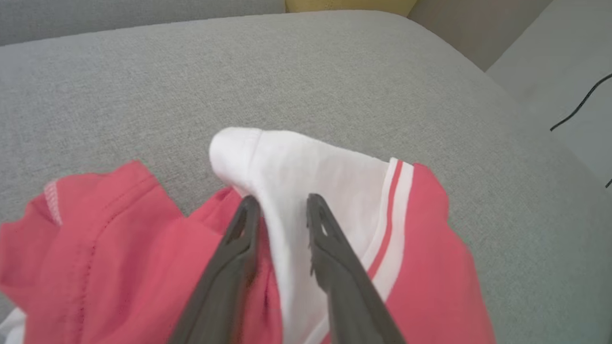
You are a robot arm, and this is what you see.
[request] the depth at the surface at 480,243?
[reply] Roughly 23.4 cm from the viewpoint.
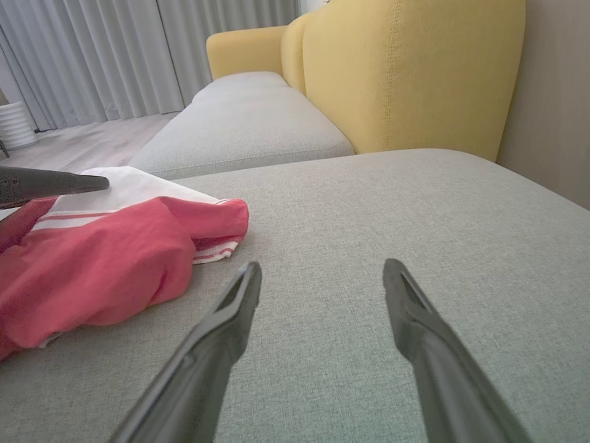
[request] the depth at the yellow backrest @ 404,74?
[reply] Roughly 59.2 cm from the viewpoint.
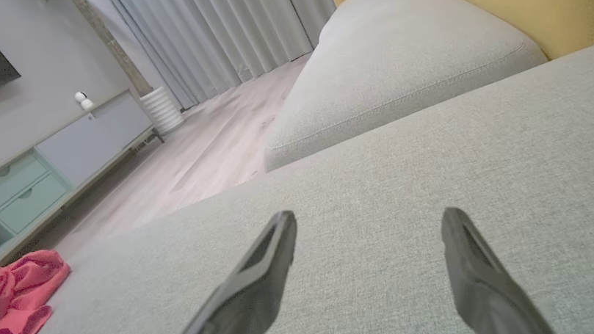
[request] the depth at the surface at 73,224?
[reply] Roughly 246.5 cm from the viewpoint.
